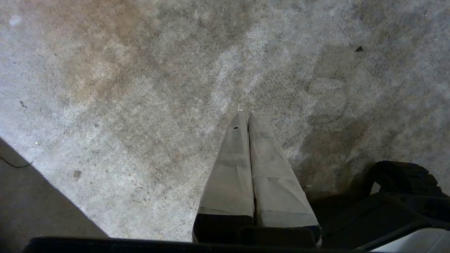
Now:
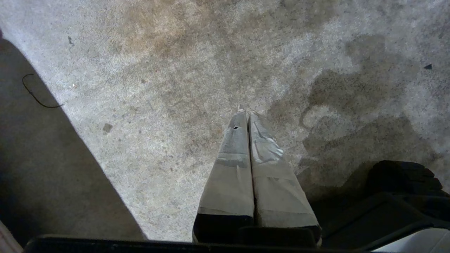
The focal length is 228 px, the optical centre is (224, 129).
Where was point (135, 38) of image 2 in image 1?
[78, 89]
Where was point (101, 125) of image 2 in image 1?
[70, 173]
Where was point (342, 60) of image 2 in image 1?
[273, 62]
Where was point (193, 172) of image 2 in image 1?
[165, 197]
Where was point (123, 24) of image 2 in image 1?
[64, 78]
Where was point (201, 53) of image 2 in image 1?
[141, 88]
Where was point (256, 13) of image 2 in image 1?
[180, 39]
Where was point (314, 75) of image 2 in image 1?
[250, 82]
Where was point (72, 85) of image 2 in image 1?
[35, 143]
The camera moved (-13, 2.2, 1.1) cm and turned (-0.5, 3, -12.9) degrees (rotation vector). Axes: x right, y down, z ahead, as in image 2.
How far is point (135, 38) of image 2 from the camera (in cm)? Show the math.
In image 1: (78, 89)
Lens distortion: small
Corrected for the turn = (78, 89) rotated by (0.5, -3, 12.9) degrees = (74, 51)
Disparity in x = 74 - 135 = -61 px
Pixels from centre = 74 - 224 = -150 px
Depth = (focal length × move right - pixels from centre × move ahead) / disparity = (228 × (-13) - (-150) × 1.1) / (-61) = (-2964 - (-165)) / (-61) = -2799 / (-61) = 45.9 cm
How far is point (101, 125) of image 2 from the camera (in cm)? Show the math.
In image 1: (70, 173)
Lens distortion: small
Corrected for the turn = (70, 173) rotated by (0.5, -3, 12.9) degrees = (46, 134)
Disparity in x = 46 - 101 = -55 px
Pixels from centre = 46 - 224 = -178 px
Depth = (focal length × move right - pixels from centre × move ahead) / disparity = (228 × (-13) - (-178) × 1.1) / (-55) = (-2964 - (-195.8)) / (-55) = -2768.2 / (-55) = 50.3 cm
